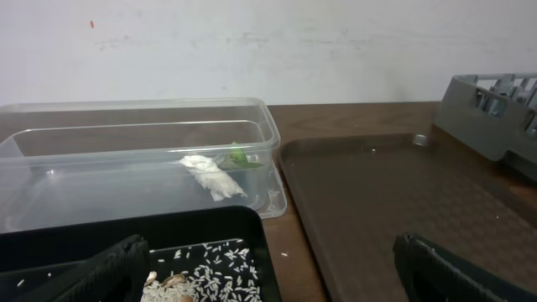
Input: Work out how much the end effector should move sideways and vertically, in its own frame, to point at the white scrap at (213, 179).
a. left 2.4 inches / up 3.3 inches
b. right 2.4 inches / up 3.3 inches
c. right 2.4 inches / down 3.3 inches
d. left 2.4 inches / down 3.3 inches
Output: d. left 2.4 inches / down 3.3 inches
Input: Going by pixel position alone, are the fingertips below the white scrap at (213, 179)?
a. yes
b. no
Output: a. yes
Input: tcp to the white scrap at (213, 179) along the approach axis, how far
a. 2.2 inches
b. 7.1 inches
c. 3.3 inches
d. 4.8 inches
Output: b. 7.1 inches
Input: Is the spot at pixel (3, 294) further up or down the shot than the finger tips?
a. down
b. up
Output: a. down
